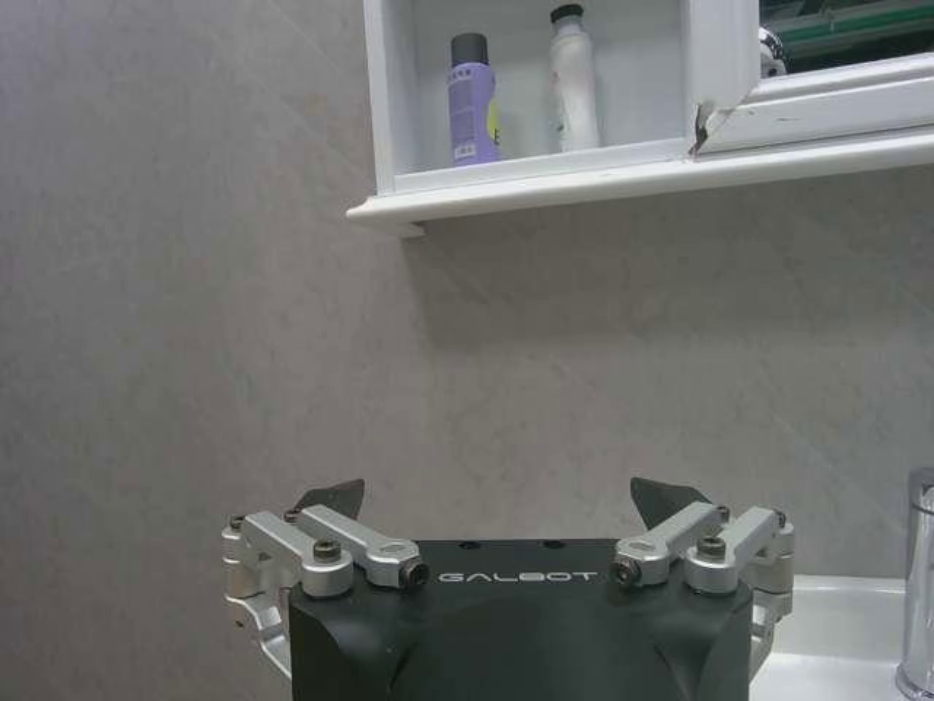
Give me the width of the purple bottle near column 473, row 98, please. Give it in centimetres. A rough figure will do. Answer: ~4cm
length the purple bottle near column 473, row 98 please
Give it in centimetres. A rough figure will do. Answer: ~12cm
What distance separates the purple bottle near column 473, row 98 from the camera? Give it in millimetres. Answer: ~498mm
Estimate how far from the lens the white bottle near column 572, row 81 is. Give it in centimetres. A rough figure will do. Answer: ~52cm
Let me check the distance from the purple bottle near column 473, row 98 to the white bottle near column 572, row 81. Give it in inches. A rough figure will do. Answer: ~4in
